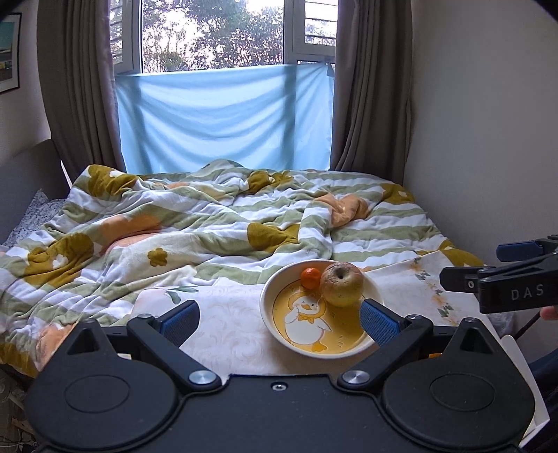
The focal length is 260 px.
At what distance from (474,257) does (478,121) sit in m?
0.58

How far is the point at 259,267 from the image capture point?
75.9cm

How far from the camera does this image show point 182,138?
1378 millimetres

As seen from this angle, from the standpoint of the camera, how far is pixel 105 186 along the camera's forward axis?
88.4cm

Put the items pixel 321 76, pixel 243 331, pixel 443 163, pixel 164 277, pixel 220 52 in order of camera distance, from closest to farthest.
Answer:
pixel 243 331 < pixel 164 277 < pixel 443 163 < pixel 220 52 < pixel 321 76

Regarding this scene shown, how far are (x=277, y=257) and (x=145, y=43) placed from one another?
1.45 meters

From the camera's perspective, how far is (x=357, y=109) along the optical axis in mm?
1223

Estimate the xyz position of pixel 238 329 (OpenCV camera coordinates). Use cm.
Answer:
(-6.2, 13.1, 37.8)

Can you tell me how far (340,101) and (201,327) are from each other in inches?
51.90

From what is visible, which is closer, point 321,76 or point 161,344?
point 161,344

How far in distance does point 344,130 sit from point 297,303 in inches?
48.49

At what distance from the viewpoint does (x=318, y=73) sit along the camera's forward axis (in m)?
1.25

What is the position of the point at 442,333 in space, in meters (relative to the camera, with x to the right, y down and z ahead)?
(0.065, 0.036, 0.085)

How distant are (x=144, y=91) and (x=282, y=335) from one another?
151.7 centimetres

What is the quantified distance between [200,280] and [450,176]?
3.655 feet

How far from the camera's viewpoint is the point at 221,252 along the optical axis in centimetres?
79.9

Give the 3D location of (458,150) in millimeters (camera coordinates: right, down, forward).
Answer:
(779, -408, 890)

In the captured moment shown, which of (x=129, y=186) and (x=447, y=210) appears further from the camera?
(x=447, y=210)

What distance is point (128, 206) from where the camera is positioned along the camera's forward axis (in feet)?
2.81

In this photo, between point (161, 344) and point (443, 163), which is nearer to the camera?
point (161, 344)

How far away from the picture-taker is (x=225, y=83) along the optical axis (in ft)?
4.04

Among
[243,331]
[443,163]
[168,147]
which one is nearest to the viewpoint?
[243,331]

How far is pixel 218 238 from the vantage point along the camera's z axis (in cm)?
80.8
